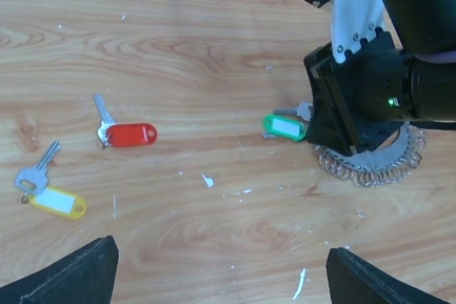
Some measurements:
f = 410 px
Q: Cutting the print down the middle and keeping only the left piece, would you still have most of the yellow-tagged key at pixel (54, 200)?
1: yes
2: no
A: 1
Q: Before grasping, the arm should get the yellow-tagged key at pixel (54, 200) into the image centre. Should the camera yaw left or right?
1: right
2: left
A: 2
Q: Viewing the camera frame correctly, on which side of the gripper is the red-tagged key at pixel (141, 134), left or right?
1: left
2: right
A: 1
